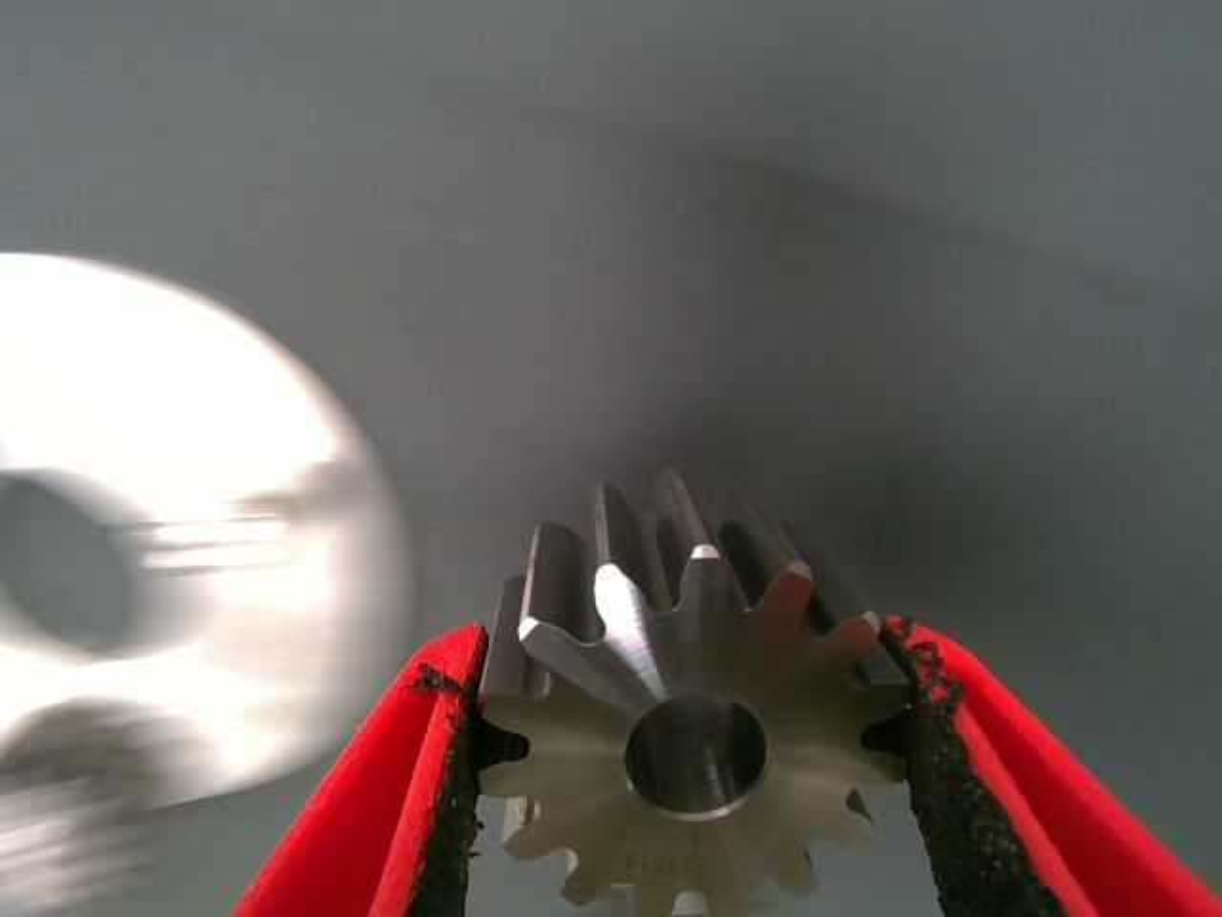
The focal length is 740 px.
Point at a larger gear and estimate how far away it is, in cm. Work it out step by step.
Position in the image: (678, 709)
Edges: (481, 690), (905, 699)
Span in the image = sqrt((905 - 481)**2 + (699 - 690)**2) = 424 px
Actual span ~ 4.6 cm
Distance from the camera = focal length * actual span / span in the image = 740 * 4.6 / 424 = 8.0 cm
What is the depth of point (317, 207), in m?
0.14
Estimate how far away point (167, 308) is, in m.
0.14
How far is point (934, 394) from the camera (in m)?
0.17
